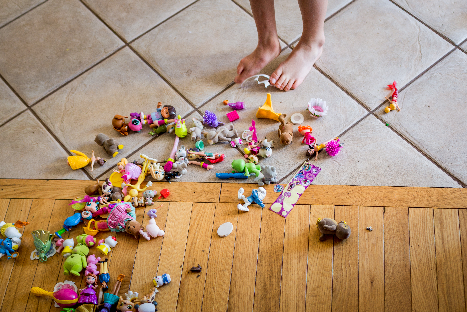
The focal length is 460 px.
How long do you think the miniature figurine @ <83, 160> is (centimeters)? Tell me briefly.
Estimated 10.2 cm.

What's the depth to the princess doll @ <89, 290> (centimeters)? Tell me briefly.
About 102.0 cm from the camera.

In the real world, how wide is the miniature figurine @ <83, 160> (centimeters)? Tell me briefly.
It's about 3.8 cm across.

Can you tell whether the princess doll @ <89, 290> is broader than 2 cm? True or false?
True.

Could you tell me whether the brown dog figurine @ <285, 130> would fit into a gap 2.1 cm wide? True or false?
False.

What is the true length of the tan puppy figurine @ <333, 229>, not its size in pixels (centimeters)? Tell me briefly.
7.7 cm, roughly.

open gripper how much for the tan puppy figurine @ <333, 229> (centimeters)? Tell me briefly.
roughly 4.9 cm

